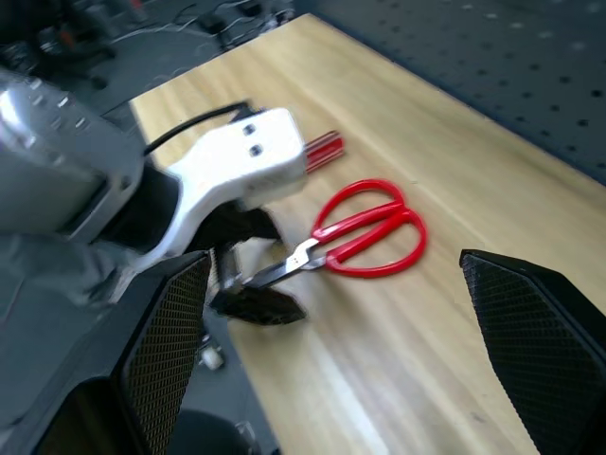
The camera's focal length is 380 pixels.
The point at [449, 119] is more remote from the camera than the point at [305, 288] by 7 cm.
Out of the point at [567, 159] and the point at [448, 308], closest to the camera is the point at [448, 308].
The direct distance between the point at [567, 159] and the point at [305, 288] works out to 26 cm.
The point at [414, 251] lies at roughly 28 cm from the camera.
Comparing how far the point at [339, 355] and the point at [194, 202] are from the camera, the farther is the point at [339, 355].
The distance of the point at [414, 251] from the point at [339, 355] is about 9 cm.
